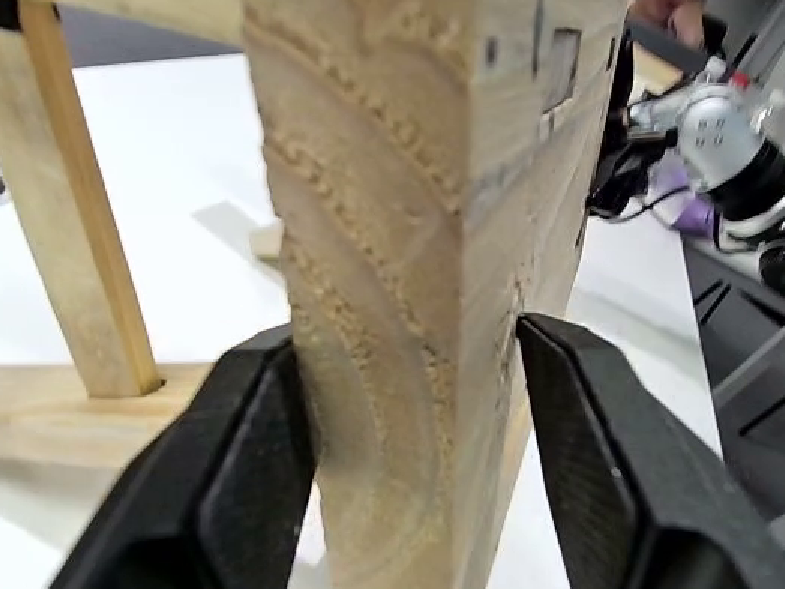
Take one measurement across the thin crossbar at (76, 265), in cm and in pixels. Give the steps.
Actual size ≈ 14.1 cm
Endpoints: (9, 32), (115, 397)
Apparent size = √((115 − 9)² + (397 − 32)²) = 380 px
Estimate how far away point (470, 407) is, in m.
0.079
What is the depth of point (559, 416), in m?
0.080
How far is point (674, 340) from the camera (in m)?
0.483
